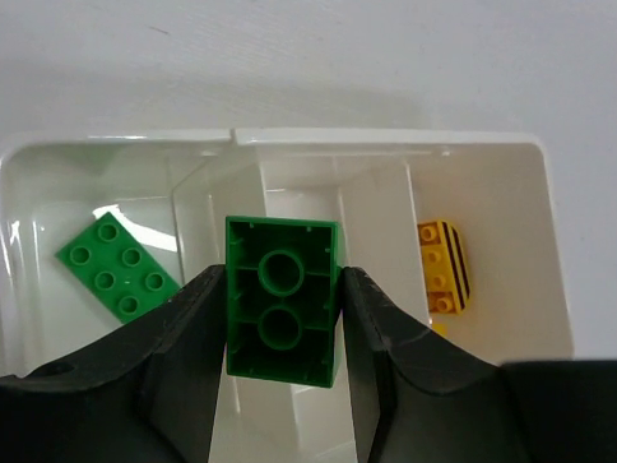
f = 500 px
Query: gripper has to go left to reach the green lego at <103, 255>? Yes or no?
Result: yes
Query: For alignment with the white tray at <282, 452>, what lateral step should the arm take (inches)? Reply in plain English.
Result: I'd say 0.3 inches left.
Query: Advance the TCP 1 inch along its approach direction: would it remain short of the green lego at <103, 255>? Yes or no?
Result: yes
Query: Estimate depth: the white tray. Give it in inches. Reply in plain English.
Result: Around 8.6 inches.
